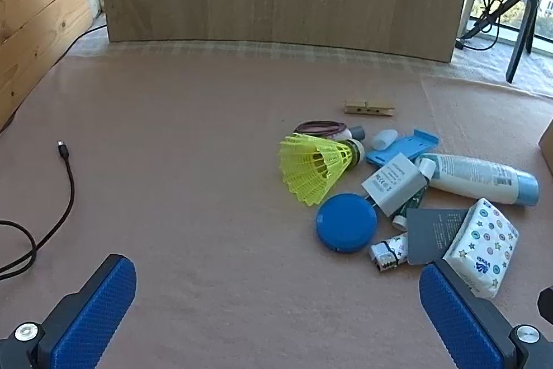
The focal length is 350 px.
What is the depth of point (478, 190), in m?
0.293
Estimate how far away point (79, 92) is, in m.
0.401
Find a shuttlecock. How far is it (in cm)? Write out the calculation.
Position in the image: (311, 162)
Opposite edges: (290, 135), (337, 179)
Span in the image = sqrt((337 - 290)**2 + (179 - 135)**2) = 64 px
Physical span ~ 5.6 cm
Distance = focal length * physical span / span in the image = 350 * 5.6 / 64 = 30.6 cm
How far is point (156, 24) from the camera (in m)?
0.476
